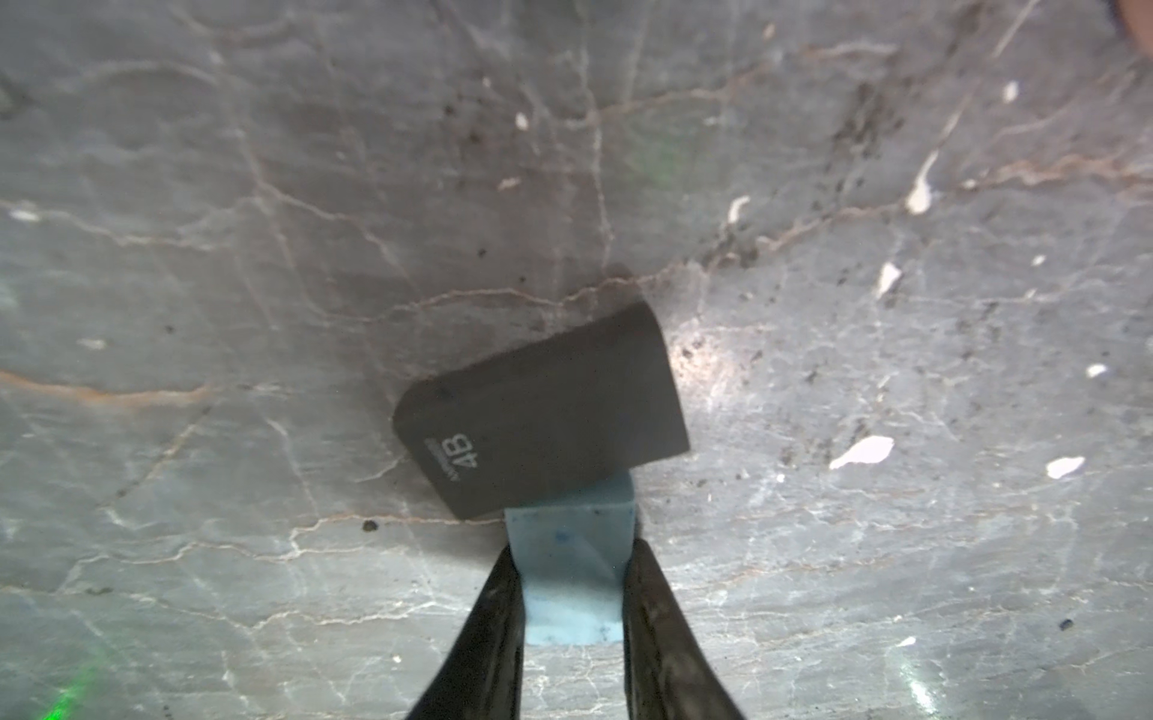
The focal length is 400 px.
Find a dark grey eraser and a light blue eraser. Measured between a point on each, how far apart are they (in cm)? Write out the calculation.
Dark grey eraser: pixel (542, 411), depth ≈ 6.3 cm
Light blue eraser: pixel (571, 530), depth ≈ 7.6 cm
Gap across the image ≈ 2.4 cm
Depth gap = 7.6 - 6.3 = 1.3 cm
Total distance = √(gap across the image² + depth gap²) = √(2.4² + 1.3²) = 2.7 cm
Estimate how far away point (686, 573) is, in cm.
10.1
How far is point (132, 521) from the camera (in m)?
0.081
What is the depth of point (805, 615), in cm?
11.4
